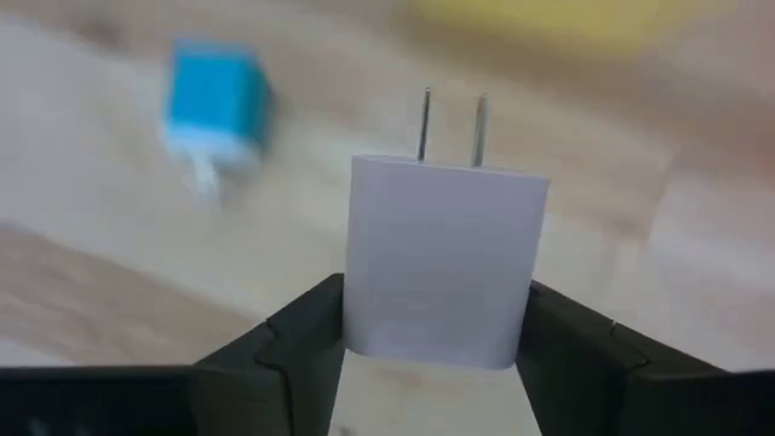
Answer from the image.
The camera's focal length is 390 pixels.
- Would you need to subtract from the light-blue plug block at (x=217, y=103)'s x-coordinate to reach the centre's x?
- No
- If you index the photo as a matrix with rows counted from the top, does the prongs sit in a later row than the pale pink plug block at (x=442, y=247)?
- No
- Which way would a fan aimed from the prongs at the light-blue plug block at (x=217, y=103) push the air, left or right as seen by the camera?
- Left
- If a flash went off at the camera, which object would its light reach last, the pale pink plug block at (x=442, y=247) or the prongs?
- The prongs
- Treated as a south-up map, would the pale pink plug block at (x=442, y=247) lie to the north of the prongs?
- Yes
